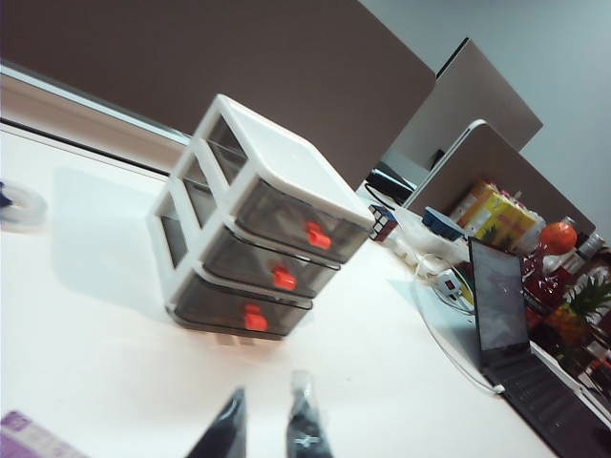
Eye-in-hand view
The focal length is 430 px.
Determine the axial distance between the fingertips and the drawer at (206, 305). Give it in millimetres.
Answer:
226
Does reaching the drawer at (206, 305) mean moving the hand left or right?
Answer:
left
